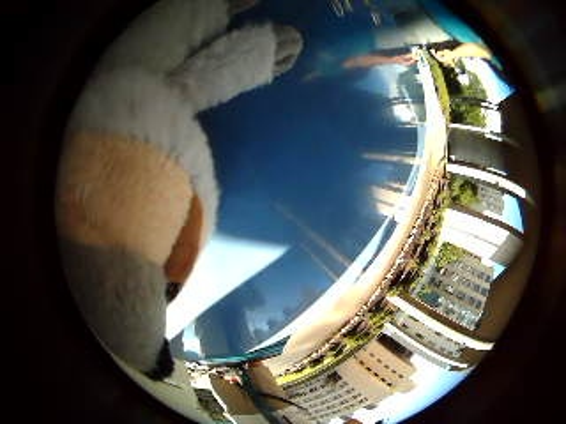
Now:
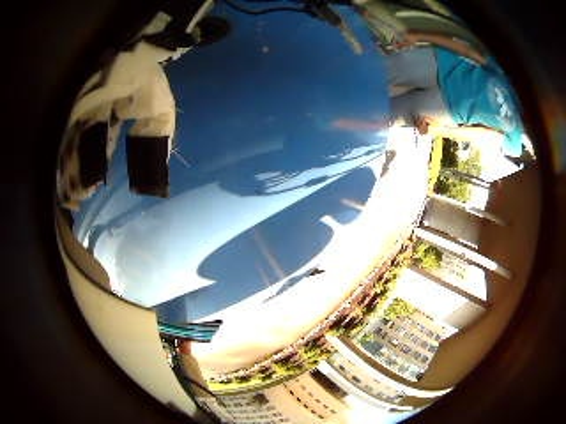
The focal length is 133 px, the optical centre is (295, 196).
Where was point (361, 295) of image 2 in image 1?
[412, 247]
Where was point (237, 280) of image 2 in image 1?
[315, 245]
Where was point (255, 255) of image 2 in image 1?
[343, 153]
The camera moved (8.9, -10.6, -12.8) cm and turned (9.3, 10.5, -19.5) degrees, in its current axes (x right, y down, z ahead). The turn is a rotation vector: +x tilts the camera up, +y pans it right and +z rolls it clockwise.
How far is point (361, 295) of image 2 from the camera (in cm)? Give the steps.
Match in image 1: (412, 247)
Lens distortion: too large to triangulate
Estimated depth ≈ 334.6 cm
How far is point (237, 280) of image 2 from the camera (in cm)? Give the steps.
Match in image 1: (315, 245)
Lens distortion: too large to triangulate
Estimated depth ≈ 20.8 cm
